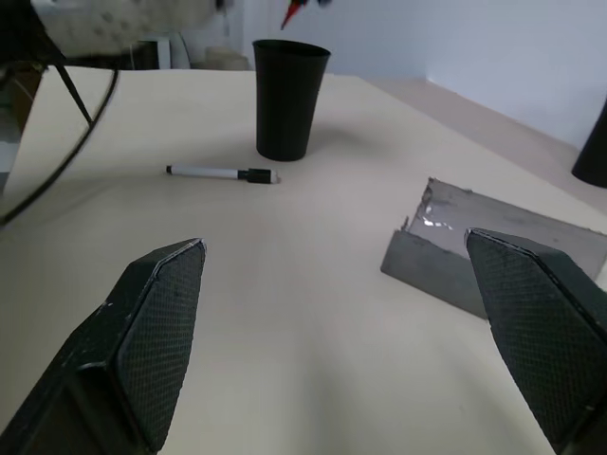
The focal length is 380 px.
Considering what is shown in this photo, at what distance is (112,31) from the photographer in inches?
10.17

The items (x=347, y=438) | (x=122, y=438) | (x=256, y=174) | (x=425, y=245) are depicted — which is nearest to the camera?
(x=122, y=438)

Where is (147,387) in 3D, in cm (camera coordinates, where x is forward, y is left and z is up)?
(6.4, 2.7, -2.8)

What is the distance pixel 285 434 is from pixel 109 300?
0.143m

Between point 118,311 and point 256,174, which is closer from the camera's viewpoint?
point 118,311

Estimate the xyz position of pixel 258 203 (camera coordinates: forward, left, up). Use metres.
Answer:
(0.344, 0.039, 0.021)

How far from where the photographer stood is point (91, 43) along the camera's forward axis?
25.8 cm

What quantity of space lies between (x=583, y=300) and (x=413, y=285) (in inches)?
8.75

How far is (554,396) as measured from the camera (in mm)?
67

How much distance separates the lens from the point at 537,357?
72mm

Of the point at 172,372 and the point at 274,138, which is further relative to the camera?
the point at 274,138

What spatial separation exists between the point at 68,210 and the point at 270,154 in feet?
0.675

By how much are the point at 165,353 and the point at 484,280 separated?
75mm

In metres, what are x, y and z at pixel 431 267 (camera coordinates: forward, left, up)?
(0.267, -0.092, -0.030)

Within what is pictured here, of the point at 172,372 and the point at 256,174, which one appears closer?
the point at 172,372

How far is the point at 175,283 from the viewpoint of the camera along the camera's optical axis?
0.079m

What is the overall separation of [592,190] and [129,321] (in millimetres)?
588

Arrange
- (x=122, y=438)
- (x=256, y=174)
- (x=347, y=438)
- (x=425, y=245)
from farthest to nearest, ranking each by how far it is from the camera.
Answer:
1. (x=256, y=174)
2. (x=425, y=245)
3. (x=347, y=438)
4. (x=122, y=438)

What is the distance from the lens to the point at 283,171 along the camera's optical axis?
404mm

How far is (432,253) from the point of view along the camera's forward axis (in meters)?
0.262

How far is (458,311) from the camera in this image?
0.857 ft

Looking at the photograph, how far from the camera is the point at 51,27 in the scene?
0.796 ft

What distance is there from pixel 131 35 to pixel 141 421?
11.09 inches
